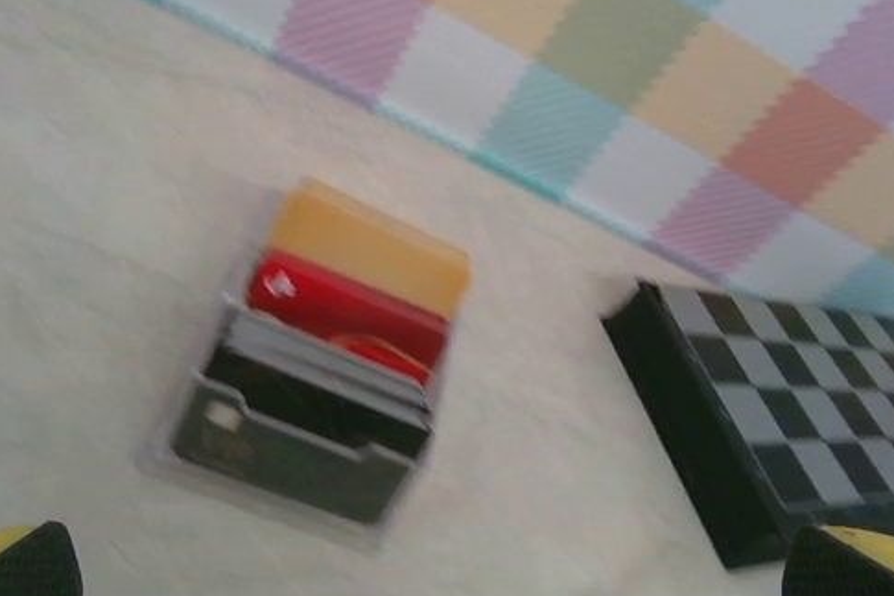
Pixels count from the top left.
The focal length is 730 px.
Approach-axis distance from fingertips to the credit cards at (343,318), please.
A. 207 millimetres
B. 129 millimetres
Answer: A
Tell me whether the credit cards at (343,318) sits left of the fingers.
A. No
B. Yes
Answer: B
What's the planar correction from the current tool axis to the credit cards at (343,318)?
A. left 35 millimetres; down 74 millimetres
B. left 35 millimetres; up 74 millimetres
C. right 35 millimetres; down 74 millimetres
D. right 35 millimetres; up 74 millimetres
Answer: A
